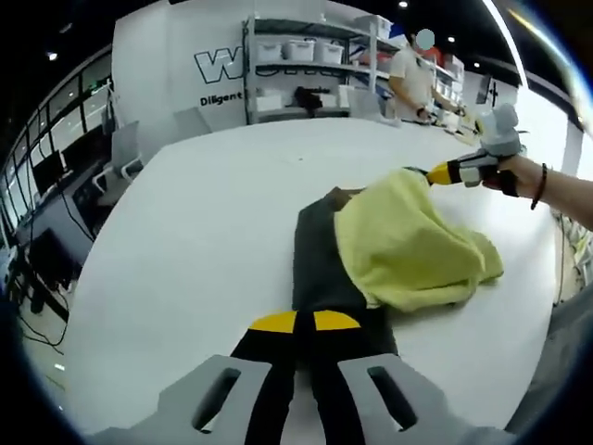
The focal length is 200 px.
Input: Distance of point (376,116) from the lens, in millimeters?
Output: 1005 mm
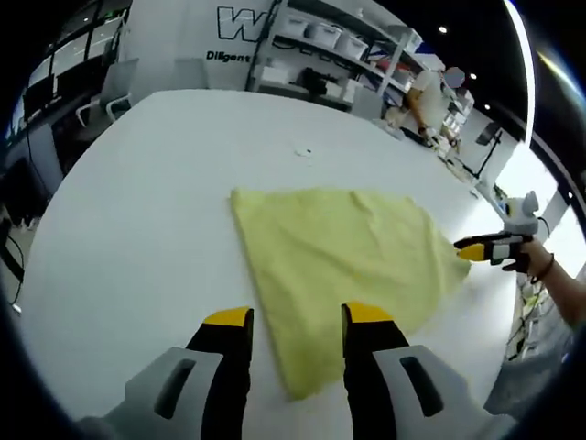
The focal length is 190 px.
Input: Distance of the yellow garment at pixel (339,266) from the lens, in millimeters?
Output: 190 mm
